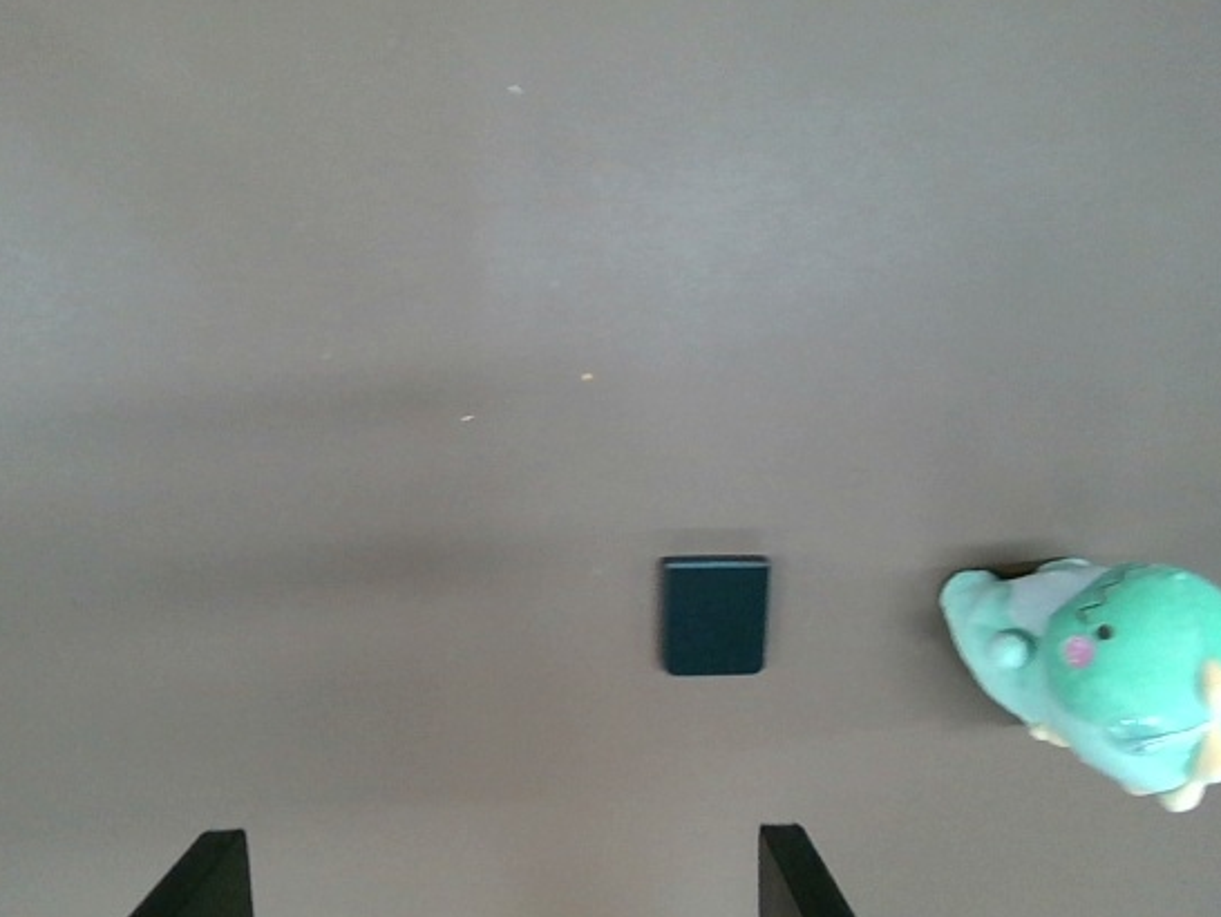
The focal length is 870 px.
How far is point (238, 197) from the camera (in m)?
0.54
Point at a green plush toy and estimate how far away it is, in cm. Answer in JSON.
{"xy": [1130, 665], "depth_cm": 44.9}
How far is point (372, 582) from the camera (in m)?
0.61
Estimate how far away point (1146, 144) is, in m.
0.53
